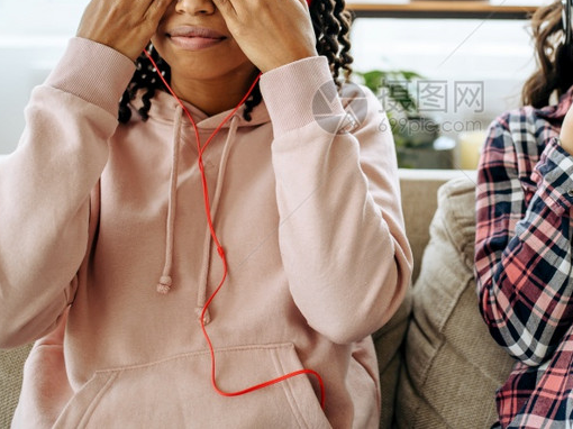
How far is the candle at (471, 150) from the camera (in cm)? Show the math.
Edges: (471, 131), (471, 170)
Physical span ≈ 7.2 cm
Apparent span = 170 - 131 = 39 px
Focal length ≈ 770 px
Depth = focal length * physical span / apparent span = 770 * 7.2 / 39 = 142.2 cm
